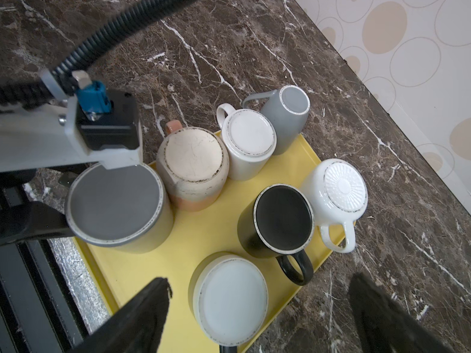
### The arm sets a ruler down so it separates the pale-bottomed mug located at (234, 302) from the grey mug located at (114, 205). Which side of the ruler is the grey mug located at (114, 205) on in the image, left or right?
left

### For a vector drawn from the grey mug located at (114, 205) to the pale-bottomed mug located at (234, 302) in image coordinates, does its horizontal component point left or right?
right

### If this picture were rotated 90 degrees counterclockwise, which of the grey mug located at (114, 205) or the pale-bottomed mug located at (234, 302) would be further left?
the grey mug

